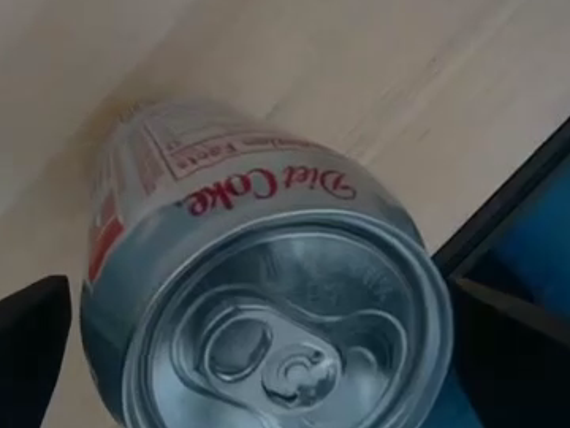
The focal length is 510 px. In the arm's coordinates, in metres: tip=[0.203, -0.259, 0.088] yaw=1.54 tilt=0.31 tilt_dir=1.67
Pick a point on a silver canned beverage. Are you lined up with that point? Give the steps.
Silver canned beverage: pixel (266, 305)
Going straight down, the gripper lands at: (266, 304)
Gap right in the picture ~ -0.011 m
Gap up in the picture ~ 0.015 m
Picture right, in the arm's axes = (cos(yaw), sin(yaw)) = (cos(1.54), sin(1.54)) = (0.031, 1.000)
Picture up, in the arm's axes = (-sin(yaw), cos(yaw)) = (-1.000, 0.031)
Move = gap right * picture right + gap up * picture up = -0.011 * (0.031, 1.000) + 0.015 * (-1.000, 0.031) = (-0.015, -0.011) m
Goal = tip + move = (0.203, -0.259) + (-0.015, -0.011) = (0.188, -0.270) m
Distance to move = sqrt((-0.015)**2 + (-0.011)**2) = 0.019 m
Lined up (within 0.02 m)? 0.019 < 0.02, so yes
